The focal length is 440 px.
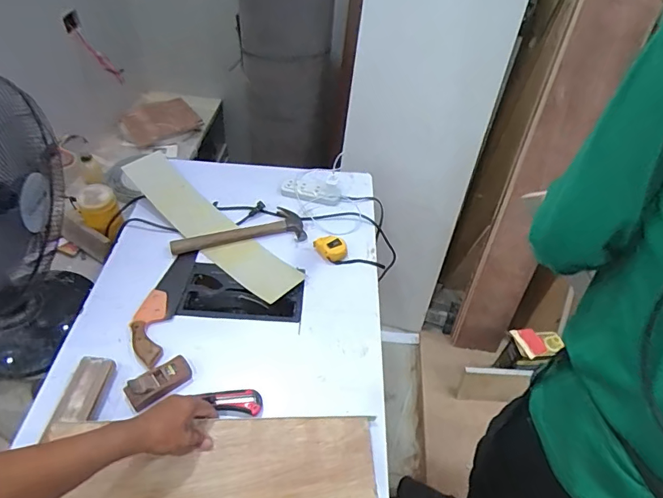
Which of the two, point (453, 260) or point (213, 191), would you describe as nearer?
point (213, 191)

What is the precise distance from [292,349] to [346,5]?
1025mm

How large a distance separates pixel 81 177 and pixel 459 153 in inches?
49.01

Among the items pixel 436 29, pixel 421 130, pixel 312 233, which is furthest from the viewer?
pixel 421 130

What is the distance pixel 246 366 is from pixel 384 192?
95.1cm

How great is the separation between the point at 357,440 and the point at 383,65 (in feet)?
3.550

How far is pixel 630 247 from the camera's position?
0.520m

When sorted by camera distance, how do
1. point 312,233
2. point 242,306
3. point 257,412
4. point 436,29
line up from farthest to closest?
point 436,29, point 312,233, point 242,306, point 257,412

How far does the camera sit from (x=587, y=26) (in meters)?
1.009

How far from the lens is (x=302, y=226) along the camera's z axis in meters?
1.097

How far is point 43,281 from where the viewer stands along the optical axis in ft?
3.647

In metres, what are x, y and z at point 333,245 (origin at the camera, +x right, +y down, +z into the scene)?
(0.005, -0.009, 1.020)

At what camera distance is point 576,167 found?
21.83 inches

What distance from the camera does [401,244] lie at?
1698 mm

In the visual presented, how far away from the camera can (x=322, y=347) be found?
0.871 meters

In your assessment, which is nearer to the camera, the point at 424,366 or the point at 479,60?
the point at 479,60

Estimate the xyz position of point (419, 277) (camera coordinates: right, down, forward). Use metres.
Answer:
(0.351, 0.114, 1.749)

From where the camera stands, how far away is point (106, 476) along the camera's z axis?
0.637 metres

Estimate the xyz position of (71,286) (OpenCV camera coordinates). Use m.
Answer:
(-0.676, 0.098, 1.140)

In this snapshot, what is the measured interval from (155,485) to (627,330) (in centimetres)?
66.6

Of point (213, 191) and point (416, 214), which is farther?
point (416, 214)

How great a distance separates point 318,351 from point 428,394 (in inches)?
38.08

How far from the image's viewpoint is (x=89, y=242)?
3.937 feet
